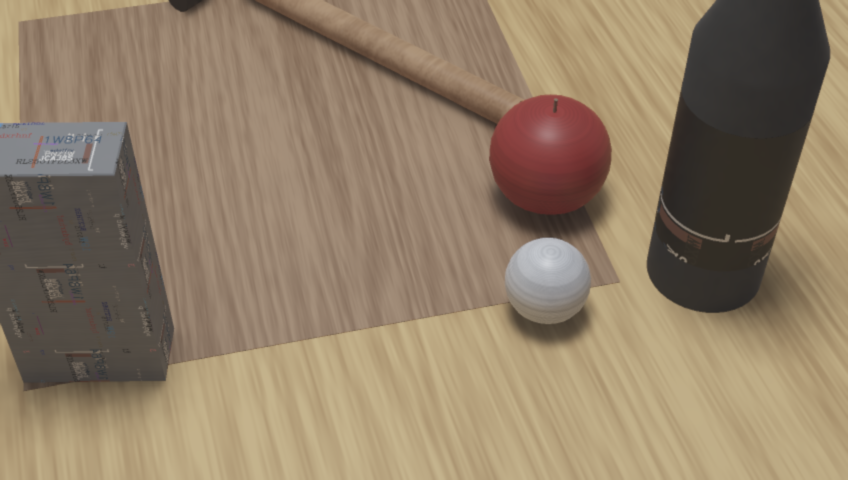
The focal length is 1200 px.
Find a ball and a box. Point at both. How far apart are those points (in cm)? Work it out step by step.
Ball: pixel (547, 281), depth ≈ 73.2 cm
Box: pixel (79, 257), depth ≈ 65.6 cm
Offset in the image plane ≈ 26.3 cm
Depth offset = 73.2 - 65.6 = 7.6 cm
Straight-line distance = √(offset in the image plane² + depth offset²) = √(26.3² + 7.6²) = 27.4 cm
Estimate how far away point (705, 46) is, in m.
0.66
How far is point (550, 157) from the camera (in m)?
0.78
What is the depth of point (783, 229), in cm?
83.0
